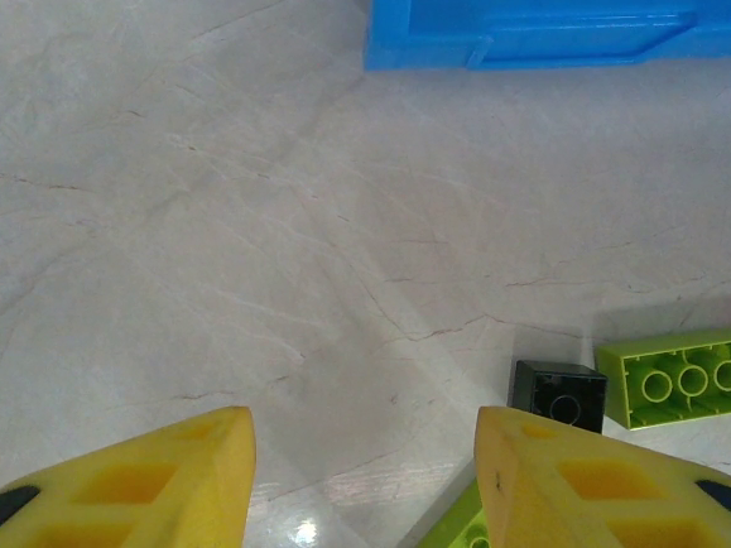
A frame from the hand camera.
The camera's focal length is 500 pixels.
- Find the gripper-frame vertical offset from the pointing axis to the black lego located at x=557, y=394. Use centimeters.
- down 7.0 centimeters
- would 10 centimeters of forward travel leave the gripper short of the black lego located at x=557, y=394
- no
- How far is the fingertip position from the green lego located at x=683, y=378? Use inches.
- approx. 7.3 inches
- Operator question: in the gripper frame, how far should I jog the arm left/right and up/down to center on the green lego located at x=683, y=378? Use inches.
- right 5.5 inches, down 2.9 inches
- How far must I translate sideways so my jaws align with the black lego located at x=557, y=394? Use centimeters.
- right 8.0 centimeters
